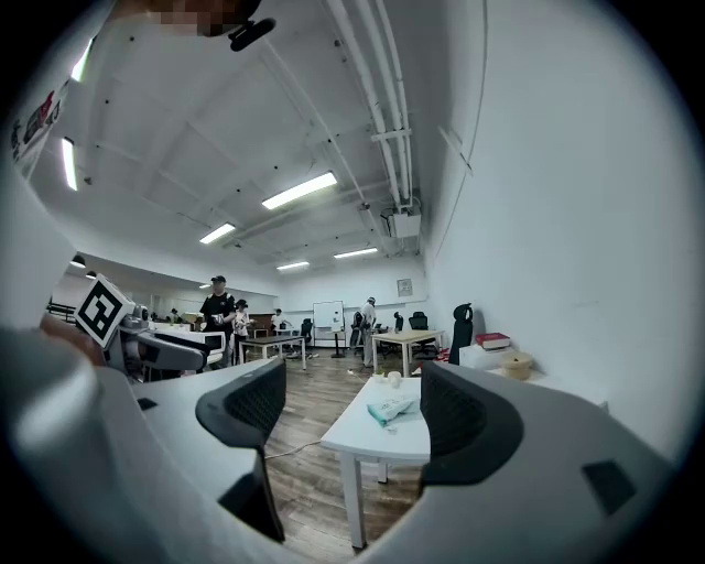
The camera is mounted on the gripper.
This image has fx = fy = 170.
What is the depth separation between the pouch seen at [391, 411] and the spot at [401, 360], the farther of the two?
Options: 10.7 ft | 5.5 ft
10.7 ft
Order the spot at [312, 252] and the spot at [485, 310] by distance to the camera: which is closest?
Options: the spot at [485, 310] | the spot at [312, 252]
the spot at [485, 310]
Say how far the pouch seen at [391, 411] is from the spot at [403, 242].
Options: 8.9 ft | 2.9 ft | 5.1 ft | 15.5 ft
15.5 ft
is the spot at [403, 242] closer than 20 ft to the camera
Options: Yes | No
Yes
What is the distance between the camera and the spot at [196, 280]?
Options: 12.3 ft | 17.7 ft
12.3 ft
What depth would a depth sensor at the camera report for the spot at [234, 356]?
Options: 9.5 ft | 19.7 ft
9.5 ft
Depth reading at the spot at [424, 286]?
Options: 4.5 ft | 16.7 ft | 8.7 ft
16.7 ft
